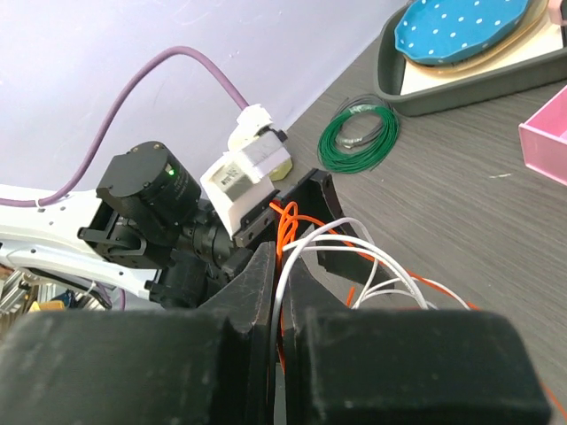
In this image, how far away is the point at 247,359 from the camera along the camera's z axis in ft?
0.167

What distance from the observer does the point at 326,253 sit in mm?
329

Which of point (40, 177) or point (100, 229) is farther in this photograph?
point (40, 177)

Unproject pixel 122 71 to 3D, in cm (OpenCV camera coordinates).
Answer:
(-29.3, -25.5, 62.2)

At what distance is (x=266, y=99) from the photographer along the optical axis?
77.7cm

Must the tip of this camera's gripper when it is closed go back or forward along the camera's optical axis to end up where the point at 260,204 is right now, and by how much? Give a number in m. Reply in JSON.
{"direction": "forward", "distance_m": 0.118}

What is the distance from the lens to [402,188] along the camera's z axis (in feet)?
1.674

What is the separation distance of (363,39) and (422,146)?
0.420 metres

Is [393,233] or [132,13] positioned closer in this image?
[393,233]

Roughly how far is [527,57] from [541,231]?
0.244 metres

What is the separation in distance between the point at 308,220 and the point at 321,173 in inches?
1.73

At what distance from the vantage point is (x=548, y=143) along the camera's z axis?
0.358 m

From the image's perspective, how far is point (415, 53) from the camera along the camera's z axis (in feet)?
1.801

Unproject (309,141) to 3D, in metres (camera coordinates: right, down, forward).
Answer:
(0.049, -0.140, 0.686)

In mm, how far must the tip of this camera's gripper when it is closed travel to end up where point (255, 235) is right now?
114

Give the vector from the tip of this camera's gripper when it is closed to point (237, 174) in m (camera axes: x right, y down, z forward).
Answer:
(-0.028, -0.043, 0.080)

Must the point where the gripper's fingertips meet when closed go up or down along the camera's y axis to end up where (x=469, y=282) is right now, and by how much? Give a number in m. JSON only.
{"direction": "down", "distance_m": 0.063}

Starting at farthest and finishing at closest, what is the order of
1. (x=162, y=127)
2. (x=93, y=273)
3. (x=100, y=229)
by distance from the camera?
(x=162, y=127), (x=93, y=273), (x=100, y=229)

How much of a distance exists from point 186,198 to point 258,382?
243 millimetres

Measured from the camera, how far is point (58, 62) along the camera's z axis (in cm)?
57.2

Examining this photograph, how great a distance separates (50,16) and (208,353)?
69.9 cm

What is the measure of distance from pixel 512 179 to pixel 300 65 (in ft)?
1.690

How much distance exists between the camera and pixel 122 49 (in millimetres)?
605

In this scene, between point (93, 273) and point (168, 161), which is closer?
point (168, 161)

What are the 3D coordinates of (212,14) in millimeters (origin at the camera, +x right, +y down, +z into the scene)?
(-136, -369, 642)

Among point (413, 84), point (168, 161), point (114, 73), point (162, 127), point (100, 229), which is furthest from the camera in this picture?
point (162, 127)

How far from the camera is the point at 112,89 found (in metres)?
0.628
